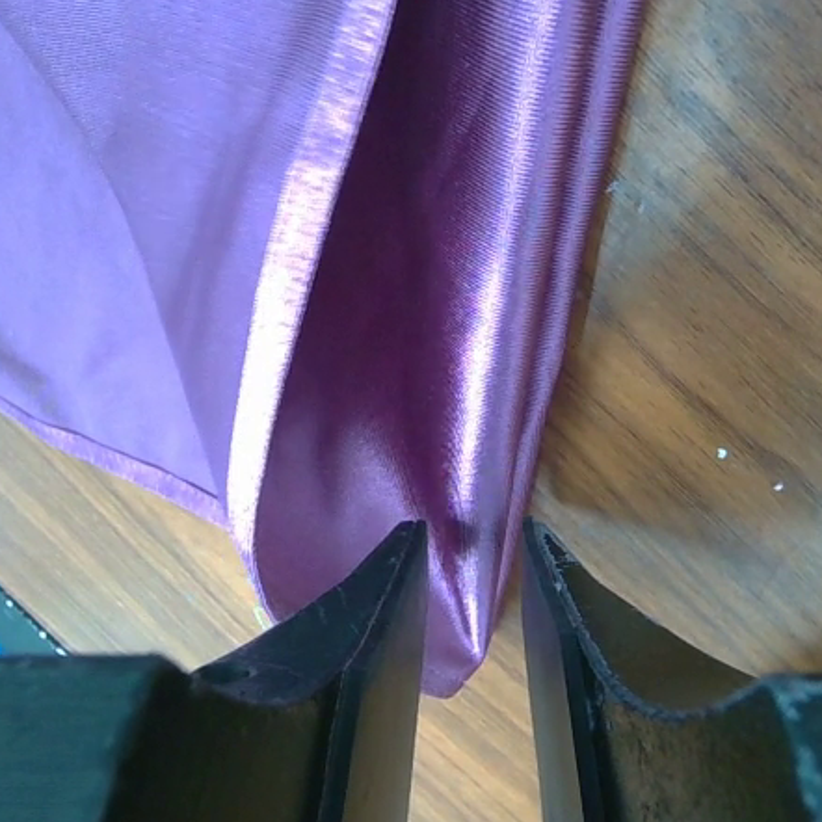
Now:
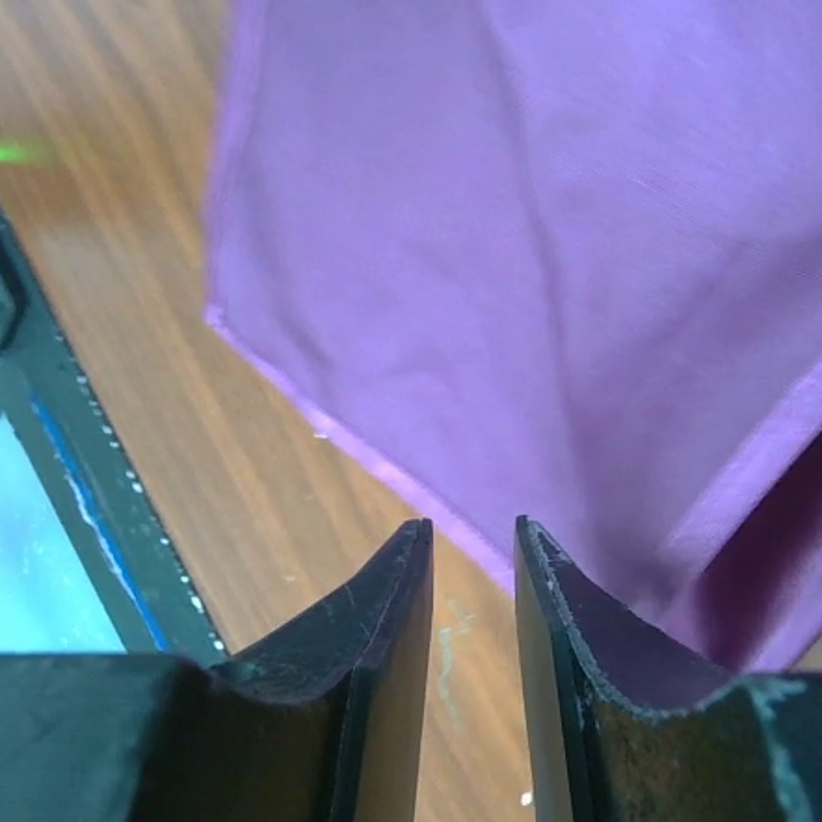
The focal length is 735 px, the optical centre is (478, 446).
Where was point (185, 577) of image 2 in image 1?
[41, 632]
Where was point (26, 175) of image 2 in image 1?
out of view
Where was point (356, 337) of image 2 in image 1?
[49, 341]
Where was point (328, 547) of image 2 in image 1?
[132, 562]
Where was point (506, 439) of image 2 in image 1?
[210, 402]
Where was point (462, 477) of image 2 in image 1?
[193, 453]
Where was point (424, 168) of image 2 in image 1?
[17, 139]
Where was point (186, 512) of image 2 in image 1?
[13, 568]
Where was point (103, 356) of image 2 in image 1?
out of view
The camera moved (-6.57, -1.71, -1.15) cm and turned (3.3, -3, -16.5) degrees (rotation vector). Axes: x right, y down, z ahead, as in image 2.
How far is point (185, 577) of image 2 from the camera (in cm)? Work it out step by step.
Match in image 1: (41, 632)
Lens distortion: small
Without the rotation = (41, 632) rotated by (-3.3, 3, 16.5) degrees = (47, 546)
Parallax in x = 47 - 185 = -138 px
Pixels from centre = 47 - 478 = -431 px
Depth = (focal length × move right - pixels from centre × move ahead) / parallax = (735 × (-6.57) - (-431) × (-1.15)) / (-138) = (-4828.95 - 495.65) / (-138) = -5324.6 / (-138) = 38.6 cm
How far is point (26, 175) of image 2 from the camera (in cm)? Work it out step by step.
Match in image 1: out of view, so can't triangulate
Depth ≈ 35.7 cm
